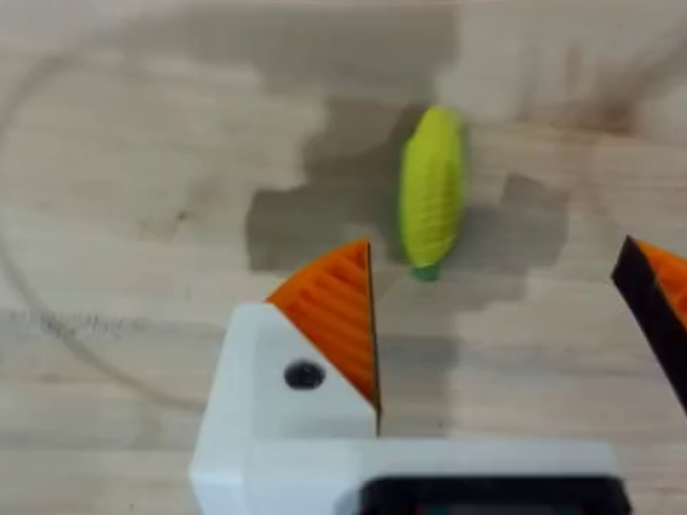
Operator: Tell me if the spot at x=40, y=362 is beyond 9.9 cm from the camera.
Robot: Yes
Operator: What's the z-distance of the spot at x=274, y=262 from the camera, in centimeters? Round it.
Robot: 23 cm from the camera.
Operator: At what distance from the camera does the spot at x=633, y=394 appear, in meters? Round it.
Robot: 0.28 m.
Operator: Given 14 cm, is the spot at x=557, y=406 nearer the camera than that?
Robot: No
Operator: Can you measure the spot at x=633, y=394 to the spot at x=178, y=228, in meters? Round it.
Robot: Best guess: 0.25 m.
